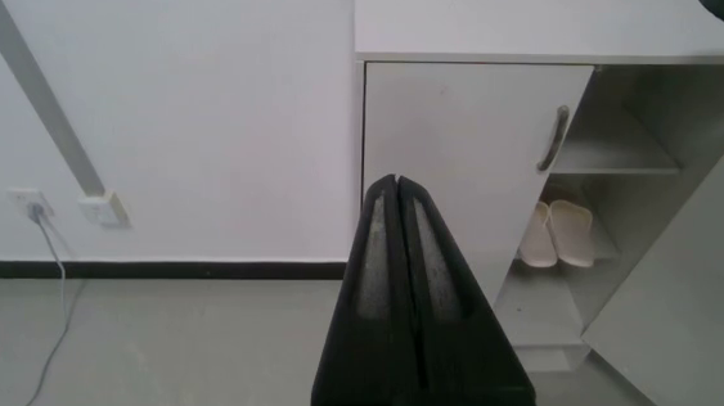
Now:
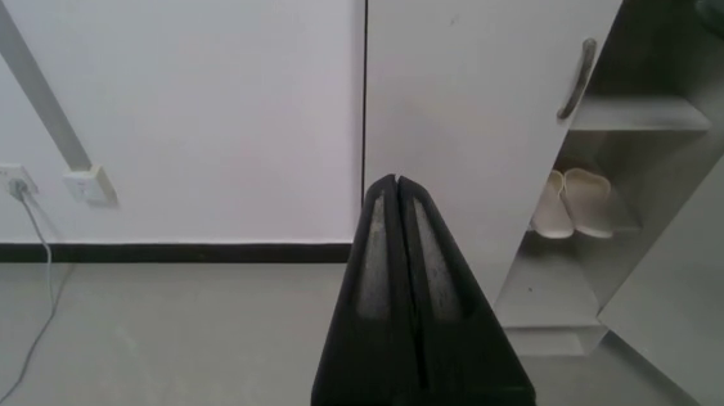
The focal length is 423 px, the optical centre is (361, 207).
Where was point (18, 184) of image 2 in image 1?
[35, 207]
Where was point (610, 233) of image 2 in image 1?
[591, 262]
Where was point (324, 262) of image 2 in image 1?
[324, 279]
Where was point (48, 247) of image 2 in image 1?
[61, 264]
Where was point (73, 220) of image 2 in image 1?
[87, 240]
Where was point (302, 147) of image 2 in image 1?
[305, 175]
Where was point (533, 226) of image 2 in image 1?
[519, 255]
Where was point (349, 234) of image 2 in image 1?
[348, 255]
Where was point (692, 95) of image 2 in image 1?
[665, 139]
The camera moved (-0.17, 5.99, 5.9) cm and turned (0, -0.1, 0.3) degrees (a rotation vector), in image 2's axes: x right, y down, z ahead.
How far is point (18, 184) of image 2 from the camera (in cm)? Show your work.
Match in image 1: (35, 207)
Lens distortion: small
With the camera's turn undone = (35, 207) rotated by (0, 0.1, -0.3) degrees = (36, 209)
Parallax in y = 209 - 184 = 25 px
Pixels from centre = 209 - 207 = 2 px
Depth = (focal length * move down - pixels from centre * move ahead) / parallax = (423 * 5.99 - 2 * 5.9) / 25 = (2533.77 - 11.8) / 25 = 2521.97 / 25 = 100.9 cm
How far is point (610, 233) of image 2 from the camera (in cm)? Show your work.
Match in image 1: (591, 262)
Lens distortion: small
With the camera's turn undone = (591, 262) rotated by (0, 0.1, -0.3) degrees = (592, 261)
Parallax in y = 261 - 233 = 28 px
Pixels from centre = 261 - 207 = 54 px
Depth = (focal length * move down - pixels from centre * move ahead) / parallax = (423 * 5.99 - 54 * 5.9) / 28 = (2533.77 - 318.6) / 28 = 2215.17 / 28 = 79.1 cm
